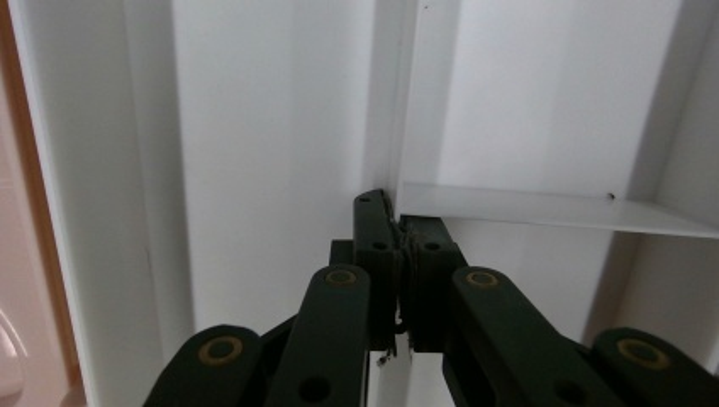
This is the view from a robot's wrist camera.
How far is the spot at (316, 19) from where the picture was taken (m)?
0.12 m
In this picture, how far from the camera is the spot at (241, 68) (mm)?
116 mm
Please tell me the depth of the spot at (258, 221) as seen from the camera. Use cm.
14 cm
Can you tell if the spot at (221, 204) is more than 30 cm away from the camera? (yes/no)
no
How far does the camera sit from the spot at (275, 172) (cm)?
14 cm
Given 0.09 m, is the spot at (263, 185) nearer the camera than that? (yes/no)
no
